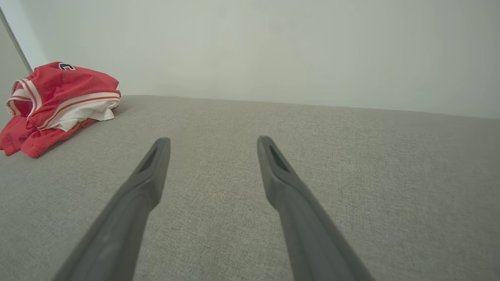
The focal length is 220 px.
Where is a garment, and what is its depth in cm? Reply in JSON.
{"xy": [66, 97], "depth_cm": 38.7}
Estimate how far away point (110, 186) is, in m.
0.262
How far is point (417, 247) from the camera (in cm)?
15.7
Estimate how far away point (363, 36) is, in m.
0.448
